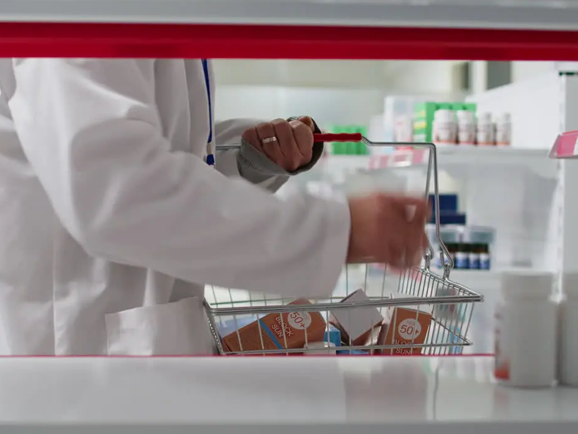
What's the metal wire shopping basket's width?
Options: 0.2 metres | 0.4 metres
0.4 metres

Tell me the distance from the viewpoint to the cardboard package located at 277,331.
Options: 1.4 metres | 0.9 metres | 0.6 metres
1.4 metres

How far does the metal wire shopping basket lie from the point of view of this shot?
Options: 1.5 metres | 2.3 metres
1.5 metres

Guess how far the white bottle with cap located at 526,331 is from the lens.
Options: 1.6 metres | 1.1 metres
1.1 metres

